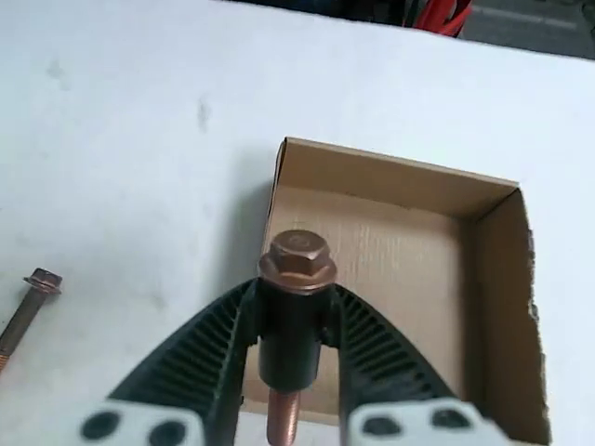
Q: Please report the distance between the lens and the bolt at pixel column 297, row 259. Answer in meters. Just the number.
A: 0.115
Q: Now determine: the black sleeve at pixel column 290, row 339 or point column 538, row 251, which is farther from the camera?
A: point column 538, row 251
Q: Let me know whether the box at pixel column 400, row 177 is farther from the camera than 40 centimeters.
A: no
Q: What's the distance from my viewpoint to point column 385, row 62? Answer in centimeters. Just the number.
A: 37.7
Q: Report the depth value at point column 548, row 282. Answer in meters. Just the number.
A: 0.309
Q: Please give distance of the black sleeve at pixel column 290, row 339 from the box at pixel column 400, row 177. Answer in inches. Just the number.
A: 7.0
